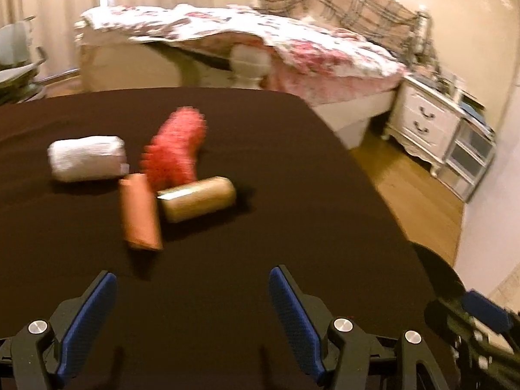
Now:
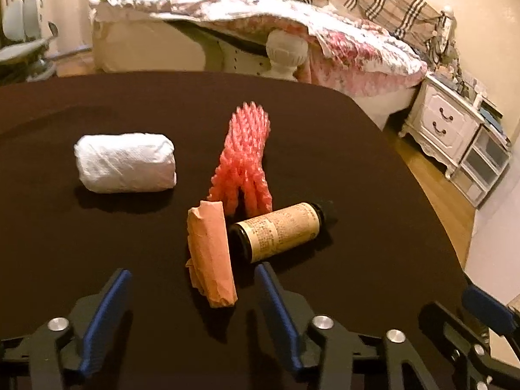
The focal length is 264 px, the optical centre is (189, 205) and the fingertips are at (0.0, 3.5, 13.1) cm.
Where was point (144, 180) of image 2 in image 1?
[98, 170]
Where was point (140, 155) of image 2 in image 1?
[95, 150]
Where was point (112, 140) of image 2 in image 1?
[76, 142]
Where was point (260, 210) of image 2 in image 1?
[181, 183]
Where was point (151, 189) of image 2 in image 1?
[103, 176]
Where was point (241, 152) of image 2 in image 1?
[167, 141]
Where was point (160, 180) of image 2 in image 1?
[110, 169]
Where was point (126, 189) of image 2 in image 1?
[85, 177]
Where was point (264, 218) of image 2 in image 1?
[183, 187]
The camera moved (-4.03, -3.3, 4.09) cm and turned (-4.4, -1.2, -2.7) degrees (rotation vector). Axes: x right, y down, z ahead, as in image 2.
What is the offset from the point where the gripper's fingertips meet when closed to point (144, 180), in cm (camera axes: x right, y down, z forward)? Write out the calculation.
Match in image 1: (98, 170)
Lens distortion: too large to triangulate
Depth by eye ≈ 16.5 cm
Right of the camera = (x − centre x) × depth / focal length = (144 − 189) × 16.5 / 264 = -2.8 cm
Down from the camera = (y − centre y) × depth / focal length = (180 − 205) × 16.5 / 264 = -1.6 cm
From the fingertips = (right, down, depth) − fingertips = (-2.8, -1.6, 16.5) − (0.0, 3.5, 13.1) = (-2.8, -5.1, 3.4) cm
Is that point where the fingertips would close? no
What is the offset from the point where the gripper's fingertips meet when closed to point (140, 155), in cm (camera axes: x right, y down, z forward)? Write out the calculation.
Match in image 1: (95, 150)
Lens distortion: too large to triangulate
Depth by eye ≈ 15.9 cm
Right of the camera = (x − centre x) × depth / focal length = (140 − 189) × 15.9 / 264 = -3.0 cm
Down from the camera = (y − centre y) × depth / focal length = (155 − 205) × 15.9 / 264 = -3.0 cm
From the fingertips = (right, down, depth) − fingertips = (-3.0, -3.0, 15.9) − (0.0, 3.5, 13.1) = (-3.0, -6.5, 2.8) cm
Is that point where the fingertips would close? no
